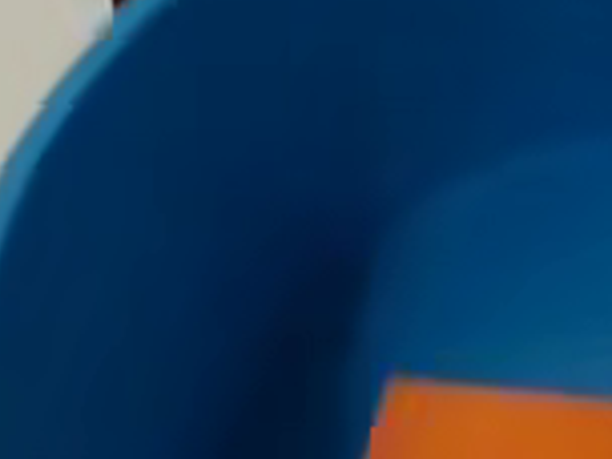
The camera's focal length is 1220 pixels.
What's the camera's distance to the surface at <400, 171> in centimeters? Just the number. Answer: 25.1
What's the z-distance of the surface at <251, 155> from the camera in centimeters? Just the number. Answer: 23.3
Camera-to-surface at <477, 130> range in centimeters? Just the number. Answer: 24.9
